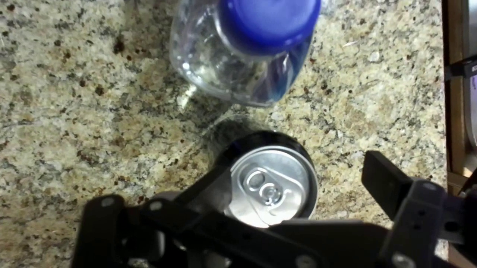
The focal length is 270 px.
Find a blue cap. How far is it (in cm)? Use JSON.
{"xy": [265, 25], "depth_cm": 7.6}
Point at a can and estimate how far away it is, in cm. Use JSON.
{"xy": [267, 159], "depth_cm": 14.6}
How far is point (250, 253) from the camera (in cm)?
7.8
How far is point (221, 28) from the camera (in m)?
0.09
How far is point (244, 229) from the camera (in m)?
0.08
